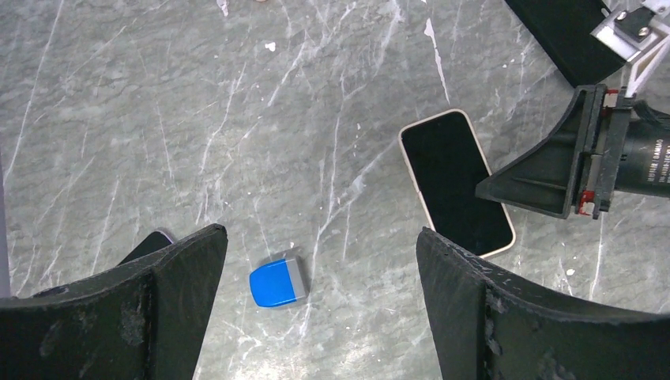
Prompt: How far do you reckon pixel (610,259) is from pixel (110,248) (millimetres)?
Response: 526 millimetres

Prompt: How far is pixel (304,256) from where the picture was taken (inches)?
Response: 14.1 inches

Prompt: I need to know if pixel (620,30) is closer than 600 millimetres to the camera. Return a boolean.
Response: true

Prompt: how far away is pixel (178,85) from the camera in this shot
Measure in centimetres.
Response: 38.4 centimetres

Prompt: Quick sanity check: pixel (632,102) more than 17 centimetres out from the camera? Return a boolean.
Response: true

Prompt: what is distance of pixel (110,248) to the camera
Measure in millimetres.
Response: 367 millimetres

